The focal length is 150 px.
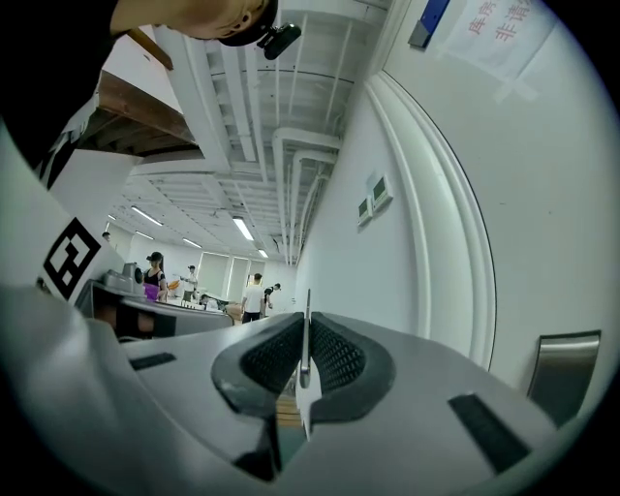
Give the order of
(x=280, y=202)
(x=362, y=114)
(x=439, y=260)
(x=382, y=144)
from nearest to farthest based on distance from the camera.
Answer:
(x=439, y=260) → (x=382, y=144) → (x=362, y=114) → (x=280, y=202)

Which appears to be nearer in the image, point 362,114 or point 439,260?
point 439,260

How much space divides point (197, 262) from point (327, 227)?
175.82 inches

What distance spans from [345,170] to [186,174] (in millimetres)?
1929

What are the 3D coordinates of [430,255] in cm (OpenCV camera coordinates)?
(19.0, 2.0, 19.1)

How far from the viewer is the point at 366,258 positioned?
0.454 m

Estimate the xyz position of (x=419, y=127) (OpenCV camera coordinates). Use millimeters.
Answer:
(241, -250, 224)

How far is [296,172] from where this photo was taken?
4.245 ft

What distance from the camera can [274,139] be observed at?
37.96 inches

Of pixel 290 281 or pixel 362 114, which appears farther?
pixel 290 281

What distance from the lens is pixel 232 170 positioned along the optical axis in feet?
4.811

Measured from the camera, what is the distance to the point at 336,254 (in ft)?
2.684

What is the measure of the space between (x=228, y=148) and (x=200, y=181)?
3.235 feet

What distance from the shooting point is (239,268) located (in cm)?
390.4

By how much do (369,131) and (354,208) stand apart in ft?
1.114

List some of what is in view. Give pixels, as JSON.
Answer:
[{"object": "key", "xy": [306, 341]}]

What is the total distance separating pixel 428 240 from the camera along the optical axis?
198 mm

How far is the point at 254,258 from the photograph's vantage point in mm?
4031
